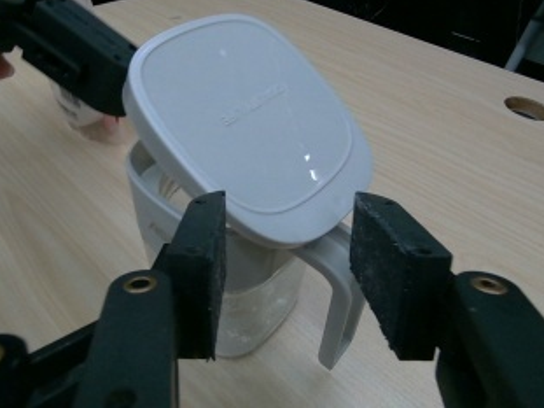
The width of the lid is 0.094m.
The z-distance from the camera to the lid is 0.141m.
